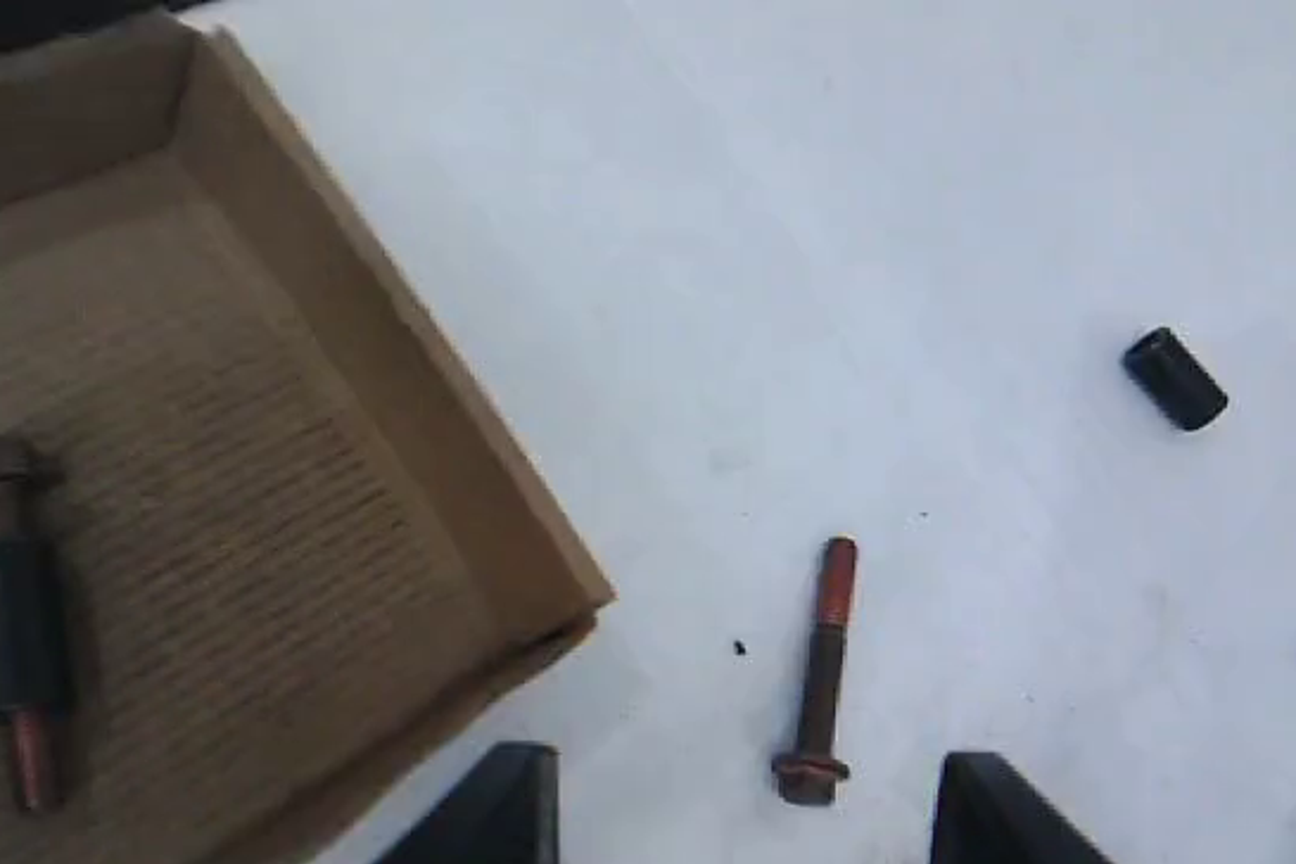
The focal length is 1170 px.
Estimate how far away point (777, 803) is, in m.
0.297
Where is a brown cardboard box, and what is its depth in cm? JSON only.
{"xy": [319, 556], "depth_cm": 26.6}
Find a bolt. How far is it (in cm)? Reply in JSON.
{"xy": [810, 777], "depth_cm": 28.7}
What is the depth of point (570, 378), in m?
0.306
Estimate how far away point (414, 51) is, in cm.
31.3
